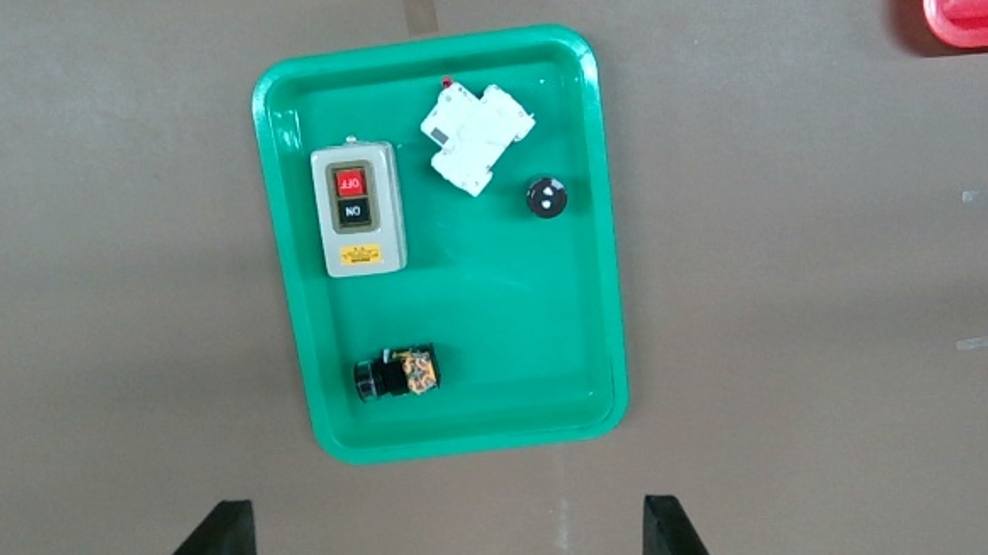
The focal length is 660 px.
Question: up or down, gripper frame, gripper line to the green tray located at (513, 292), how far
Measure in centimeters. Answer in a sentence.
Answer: The vertical component of the green tray's offset from the gripper axis, in the wrist image, is 0.2 cm up.

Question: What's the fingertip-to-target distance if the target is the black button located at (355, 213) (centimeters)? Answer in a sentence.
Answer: Measured at the fingertips, my distance to the black button located at (355, 213) is 35.2 cm.

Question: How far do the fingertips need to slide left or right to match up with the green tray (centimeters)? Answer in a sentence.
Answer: The left/right displacement of the green tray relative to the tool tip is 2.6 cm right.

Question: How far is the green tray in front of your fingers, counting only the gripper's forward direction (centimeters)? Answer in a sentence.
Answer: The along-axis distance from the fingertips to the green tray works out to 39.1 cm.

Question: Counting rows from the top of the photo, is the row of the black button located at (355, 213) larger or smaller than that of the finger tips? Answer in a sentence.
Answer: The row number is smaller for the black button located at (355, 213).

